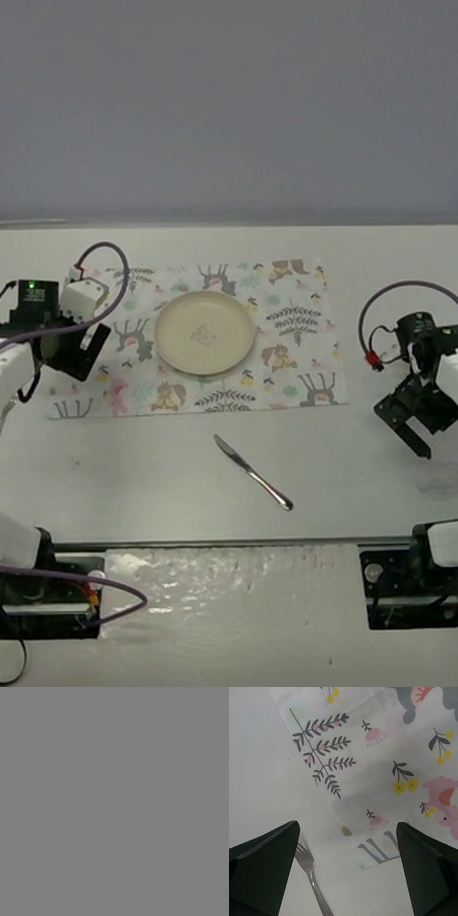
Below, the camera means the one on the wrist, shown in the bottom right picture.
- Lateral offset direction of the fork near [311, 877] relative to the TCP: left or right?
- left
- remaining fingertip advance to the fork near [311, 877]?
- around 0.009 m
